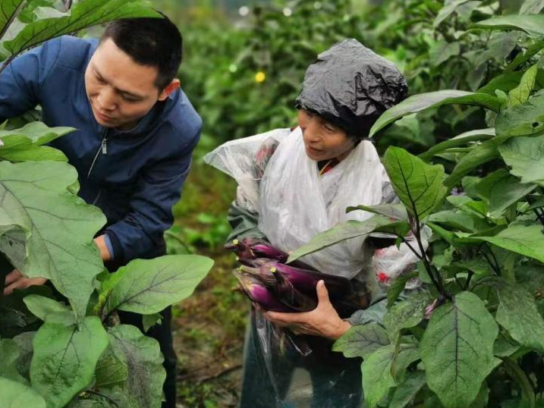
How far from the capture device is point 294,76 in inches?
179

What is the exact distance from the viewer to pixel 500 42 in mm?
1887

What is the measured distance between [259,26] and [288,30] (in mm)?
424

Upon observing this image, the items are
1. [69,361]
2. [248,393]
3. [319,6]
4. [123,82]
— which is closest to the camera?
[69,361]

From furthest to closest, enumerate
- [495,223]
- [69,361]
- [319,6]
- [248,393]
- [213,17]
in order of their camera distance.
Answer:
[213,17], [319,6], [248,393], [495,223], [69,361]

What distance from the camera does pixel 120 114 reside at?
1958 millimetres

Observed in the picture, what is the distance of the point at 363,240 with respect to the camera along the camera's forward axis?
1833 mm

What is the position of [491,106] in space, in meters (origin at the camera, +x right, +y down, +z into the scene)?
(0.33, -0.15, 1.08)

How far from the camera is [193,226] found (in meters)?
4.93

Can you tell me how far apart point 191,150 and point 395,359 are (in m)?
1.22

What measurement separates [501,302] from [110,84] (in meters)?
1.20

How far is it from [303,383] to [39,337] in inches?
46.8

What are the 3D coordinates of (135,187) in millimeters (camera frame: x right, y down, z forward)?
(-439, -52, 2256)

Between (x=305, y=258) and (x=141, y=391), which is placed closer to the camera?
(x=141, y=391)

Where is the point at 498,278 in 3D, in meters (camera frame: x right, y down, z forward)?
(0.37, 0.12, 1.18)

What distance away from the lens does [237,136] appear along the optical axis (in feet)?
18.3

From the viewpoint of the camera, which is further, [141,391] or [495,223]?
[495,223]

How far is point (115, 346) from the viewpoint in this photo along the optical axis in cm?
112

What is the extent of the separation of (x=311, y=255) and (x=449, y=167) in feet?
2.95

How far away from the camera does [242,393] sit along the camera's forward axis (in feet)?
7.66

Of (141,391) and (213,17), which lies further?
(213,17)

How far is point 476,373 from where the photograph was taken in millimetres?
1072

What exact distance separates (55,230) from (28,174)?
0.10 meters
